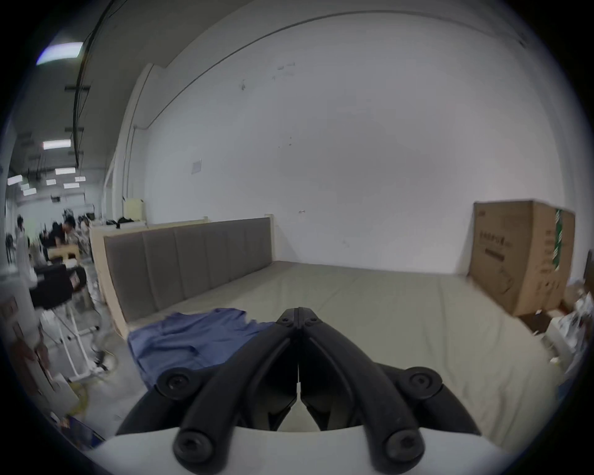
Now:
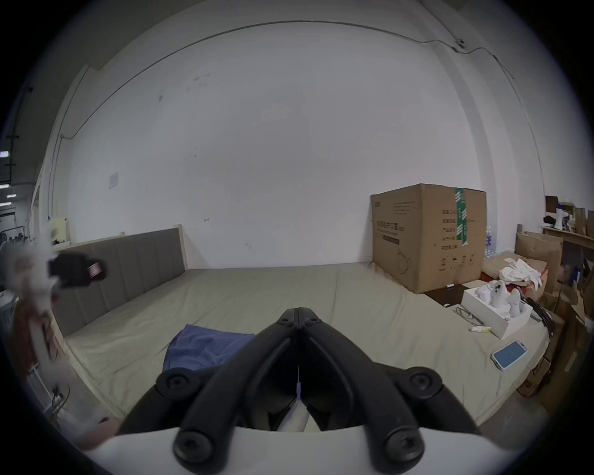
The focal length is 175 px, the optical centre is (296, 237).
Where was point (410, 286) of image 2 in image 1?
[508, 307]
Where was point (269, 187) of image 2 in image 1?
[373, 183]
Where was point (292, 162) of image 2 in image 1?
[397, 157]
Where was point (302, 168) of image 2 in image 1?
[408, 164]
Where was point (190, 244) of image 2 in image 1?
[280, 235]
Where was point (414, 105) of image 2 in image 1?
[504, 104]
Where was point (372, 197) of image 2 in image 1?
[476, 204]
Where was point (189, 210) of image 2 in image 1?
[282, 201]
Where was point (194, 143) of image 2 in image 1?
[287, 132]
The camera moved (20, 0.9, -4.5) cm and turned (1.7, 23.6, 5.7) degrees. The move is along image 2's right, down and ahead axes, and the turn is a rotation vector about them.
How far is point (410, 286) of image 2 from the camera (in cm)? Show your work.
Same point in image 1: (508, 307)
Lens distortion: too large to triangulate
Depth ~ 71.8 cm
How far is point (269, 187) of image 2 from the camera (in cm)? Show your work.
Same point in image 1: (373, 183)
Lens distortion: too large to triangulate
Depth ~ 121.4 cm
